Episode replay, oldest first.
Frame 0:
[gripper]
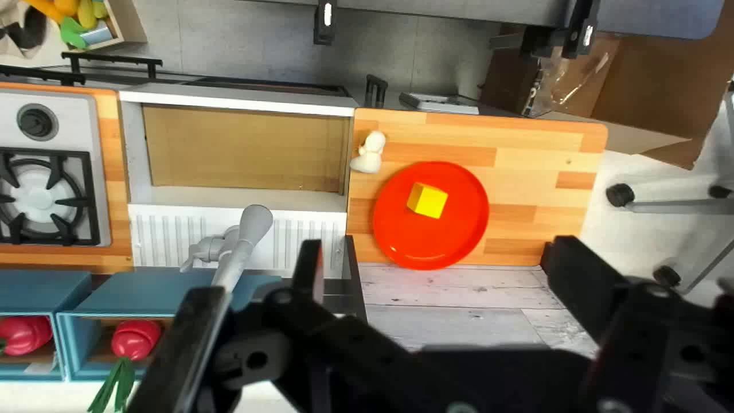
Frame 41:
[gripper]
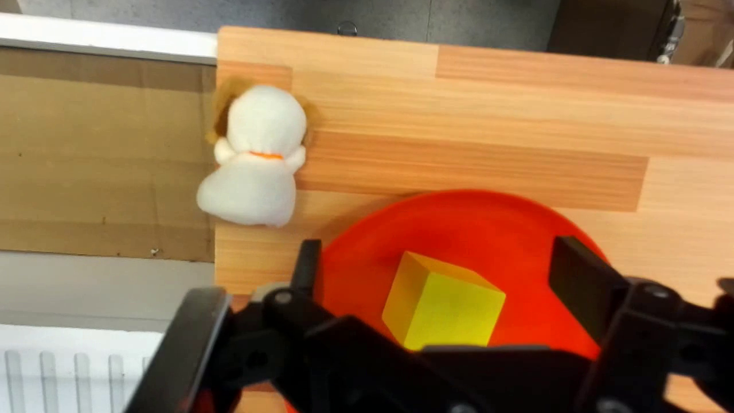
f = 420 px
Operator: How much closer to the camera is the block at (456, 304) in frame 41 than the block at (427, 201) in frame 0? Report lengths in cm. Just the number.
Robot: 45.6
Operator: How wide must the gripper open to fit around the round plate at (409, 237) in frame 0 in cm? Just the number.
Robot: 19.0
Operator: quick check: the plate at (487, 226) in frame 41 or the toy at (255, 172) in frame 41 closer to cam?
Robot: toy
